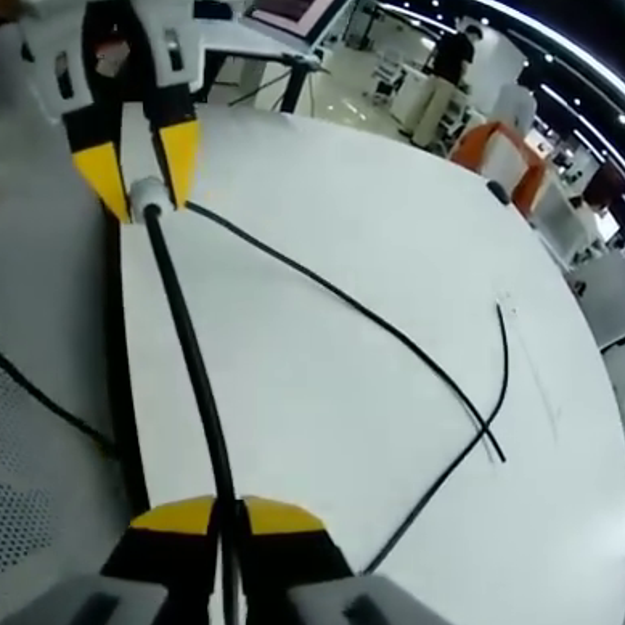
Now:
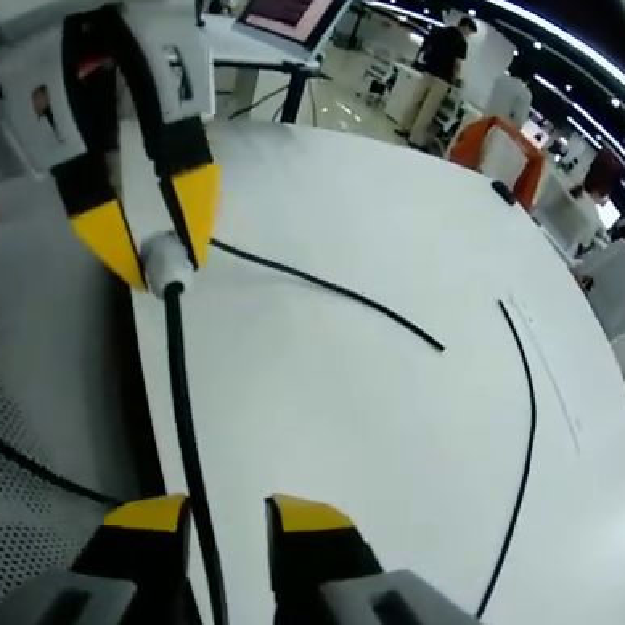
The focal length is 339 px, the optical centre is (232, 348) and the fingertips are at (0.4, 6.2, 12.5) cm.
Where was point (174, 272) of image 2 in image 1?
[153, 198]
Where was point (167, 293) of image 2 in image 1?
[146, 214]
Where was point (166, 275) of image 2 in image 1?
[145, 200]
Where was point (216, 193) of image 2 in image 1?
[196, 143]
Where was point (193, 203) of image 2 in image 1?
[176, 149]
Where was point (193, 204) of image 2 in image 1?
[176, 151]
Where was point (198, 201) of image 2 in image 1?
[180, 148]
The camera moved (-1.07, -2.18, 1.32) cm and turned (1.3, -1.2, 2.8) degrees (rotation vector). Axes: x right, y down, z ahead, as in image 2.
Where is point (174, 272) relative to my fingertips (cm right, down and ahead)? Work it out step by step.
In image 1: (153, 198)
Lens distortion: too large to triangulate
Depth: about 13.6 cm
Right of the camera: about -2.4 cm
Down from the camera: about -3.2 cm
Offset = (right, down, depth) - fingertips = (-2.4, -3.2, 13.6) - (0.4, 6.2, 12.5) = (-2.8, -9.4, 1.1) cm
Is that point where the fingertips would close? no
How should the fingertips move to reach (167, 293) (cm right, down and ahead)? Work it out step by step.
In image 1: (146, 214)
Lens distortion: too large to triangulate
Depth: about 13.2 cm
Right of the camera = (x - centre x) * depth / focal length = (167 - 232) * 13.2 / 339 = -2.5 cm
Down from the camera = (y - centre y) * depth / focal length = (293 - 348) * 13.2 / 339 = -2.1 cm
Offset = (right, down, depth) - fingertips = (-2.5, -2.1, 13.2) - (0.4, 6.2, 12.5) = (-2.9, -8.3, 0.7) cm
Is that point where the fingertips would close? no
